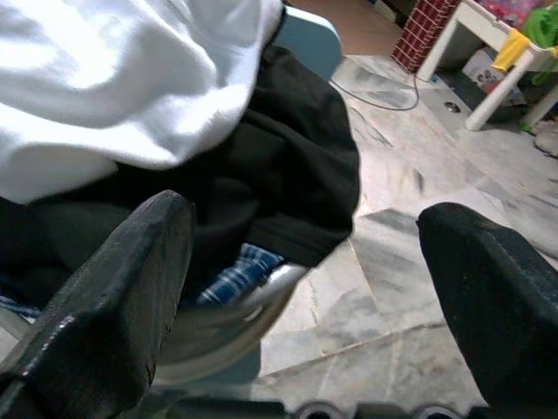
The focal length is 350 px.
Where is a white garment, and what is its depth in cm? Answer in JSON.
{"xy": [142, 83], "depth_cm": 17.8}
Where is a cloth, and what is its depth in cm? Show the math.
Position in the image: (255, 264)
Edge pixels: (225, 269), (249, 291)
Size in the image = √((249 − 225)² + (291 − 269)²) = 33 px
Real size ≈ 2.0 cm
Depth = focal length × real size / size in the image = 350 × 2.0 / 33 = 21.2 cm
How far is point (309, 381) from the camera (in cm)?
77.8
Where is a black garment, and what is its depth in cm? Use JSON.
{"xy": [275, 188], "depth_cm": 24.7}
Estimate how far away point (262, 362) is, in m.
0.778
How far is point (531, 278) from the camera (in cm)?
6.1
